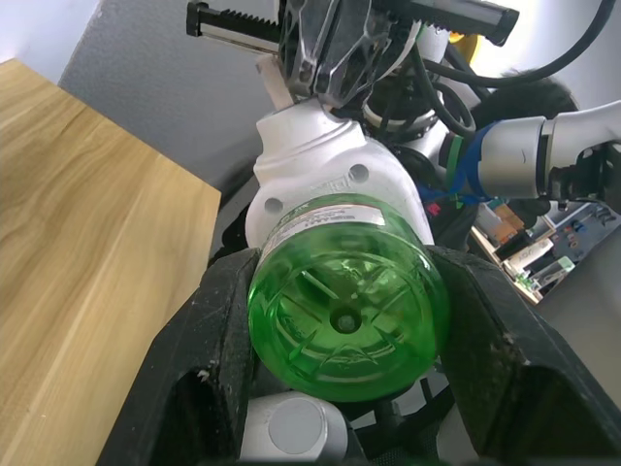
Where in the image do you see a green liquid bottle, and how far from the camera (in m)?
(346, 313), 0.081 m

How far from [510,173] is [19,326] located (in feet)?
1.216

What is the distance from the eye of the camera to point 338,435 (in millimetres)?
352

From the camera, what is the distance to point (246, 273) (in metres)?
0.085

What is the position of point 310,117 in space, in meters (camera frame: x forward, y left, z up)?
(0.118, 0.000, 0.034)

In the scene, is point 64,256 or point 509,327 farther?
point 64,256

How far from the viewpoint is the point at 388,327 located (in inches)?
3.21

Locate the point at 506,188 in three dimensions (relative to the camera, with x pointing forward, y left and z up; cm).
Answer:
(28.5, -14.6, 3.1)

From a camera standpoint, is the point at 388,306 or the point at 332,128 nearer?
the point at 388,306

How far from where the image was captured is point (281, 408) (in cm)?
38.6

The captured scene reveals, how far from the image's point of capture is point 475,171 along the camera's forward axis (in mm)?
293

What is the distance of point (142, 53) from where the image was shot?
702 mm

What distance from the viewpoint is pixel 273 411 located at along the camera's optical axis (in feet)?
1.273

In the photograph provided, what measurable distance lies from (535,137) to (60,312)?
378 mm

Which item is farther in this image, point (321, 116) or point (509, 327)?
point (321, 116)

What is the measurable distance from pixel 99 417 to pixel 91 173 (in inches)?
10.76

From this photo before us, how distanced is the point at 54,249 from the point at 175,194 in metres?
0.191

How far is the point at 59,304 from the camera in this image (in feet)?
1.016
